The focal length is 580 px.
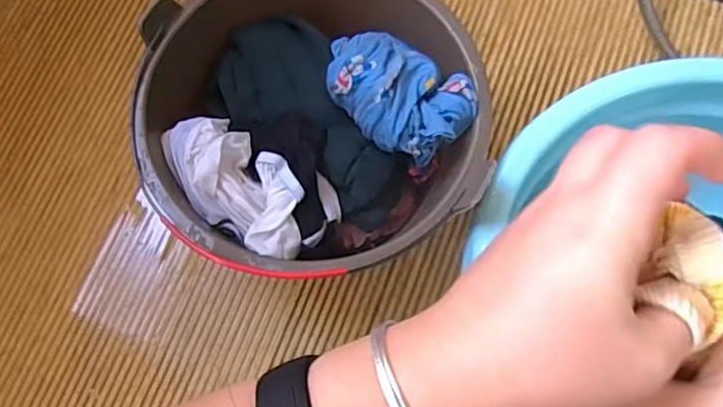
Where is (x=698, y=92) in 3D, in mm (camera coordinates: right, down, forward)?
(272, -90, 519)

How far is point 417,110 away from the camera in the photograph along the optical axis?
45.6cm

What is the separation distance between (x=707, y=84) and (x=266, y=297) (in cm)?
42.3

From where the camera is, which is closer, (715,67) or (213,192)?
(213,192)

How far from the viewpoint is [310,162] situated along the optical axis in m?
0.463

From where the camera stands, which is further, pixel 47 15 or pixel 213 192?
pixel 47 15

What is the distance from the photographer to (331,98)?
1.534ft

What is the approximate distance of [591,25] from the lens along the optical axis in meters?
0.690

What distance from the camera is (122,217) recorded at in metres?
0.602

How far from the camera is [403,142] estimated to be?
1.506ft

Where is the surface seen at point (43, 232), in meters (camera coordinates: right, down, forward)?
(-0.341, 0.031, 0.587)

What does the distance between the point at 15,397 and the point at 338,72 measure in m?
0.444

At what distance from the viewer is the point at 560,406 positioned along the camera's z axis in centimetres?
21.3

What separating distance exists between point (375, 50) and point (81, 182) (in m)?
0.362

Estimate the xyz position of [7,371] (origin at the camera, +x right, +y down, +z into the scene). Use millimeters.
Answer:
(-356, 169, 545)

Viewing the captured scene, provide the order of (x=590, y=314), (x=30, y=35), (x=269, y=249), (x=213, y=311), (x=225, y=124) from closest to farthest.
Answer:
(x=590, y=314) → (x=269, y=249) → (x=225, y=124) → (x=213, y=311) → (x=30, y=35)

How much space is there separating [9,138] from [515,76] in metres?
0.566

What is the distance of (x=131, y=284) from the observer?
58.0 centimetres

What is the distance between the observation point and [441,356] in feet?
0.713

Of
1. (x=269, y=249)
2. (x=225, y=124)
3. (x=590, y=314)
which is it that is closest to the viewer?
(x=590, y=314)

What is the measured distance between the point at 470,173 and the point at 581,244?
0.233 metres

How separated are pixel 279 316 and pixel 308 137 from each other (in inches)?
7.98

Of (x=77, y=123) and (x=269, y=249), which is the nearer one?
(x=269, y=249)
